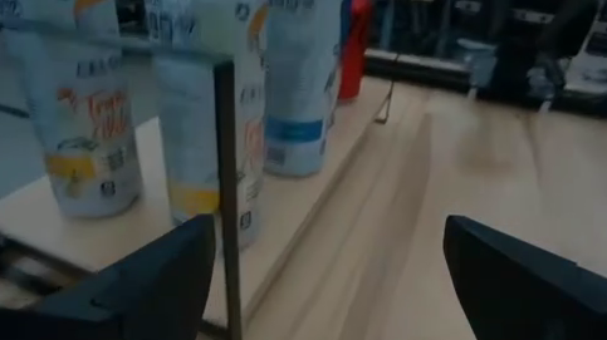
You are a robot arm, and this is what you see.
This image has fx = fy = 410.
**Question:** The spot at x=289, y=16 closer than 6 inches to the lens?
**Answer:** nope

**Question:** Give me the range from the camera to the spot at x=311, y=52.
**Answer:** 10.6 inches

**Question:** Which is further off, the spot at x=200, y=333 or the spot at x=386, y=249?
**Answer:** the spot at x=386, y=249

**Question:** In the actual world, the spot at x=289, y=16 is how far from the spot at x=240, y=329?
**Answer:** 7.4 inches

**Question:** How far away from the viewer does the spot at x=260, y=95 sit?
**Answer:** 8.2 inches

